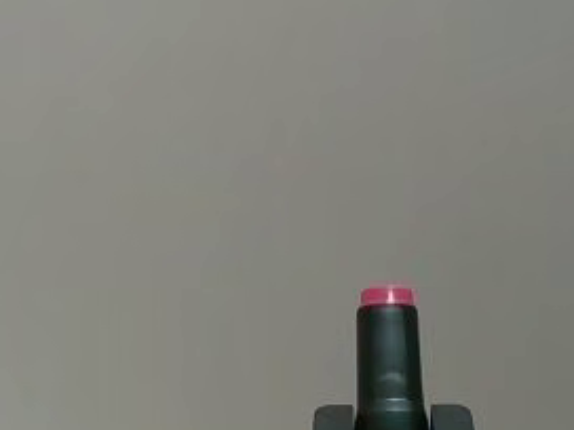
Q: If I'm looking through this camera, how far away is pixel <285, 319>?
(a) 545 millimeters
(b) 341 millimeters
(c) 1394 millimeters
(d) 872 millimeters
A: (b) 341 millimeters
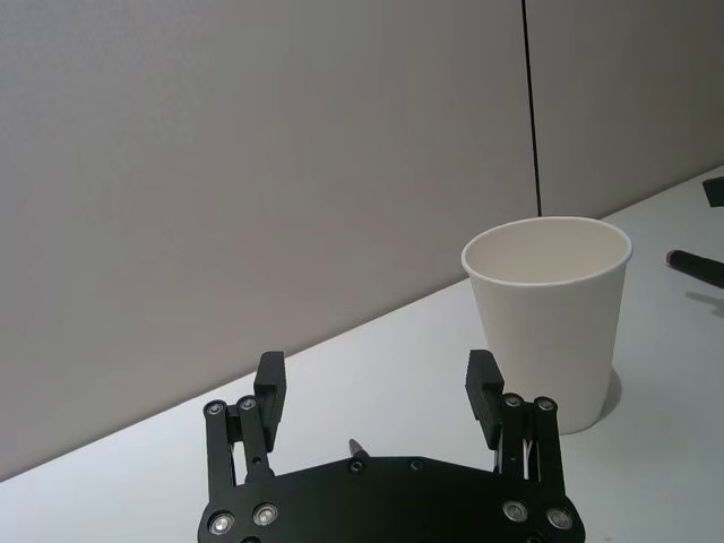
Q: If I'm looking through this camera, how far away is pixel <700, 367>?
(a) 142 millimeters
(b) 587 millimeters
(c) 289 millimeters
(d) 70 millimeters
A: (c) 289 millimeters
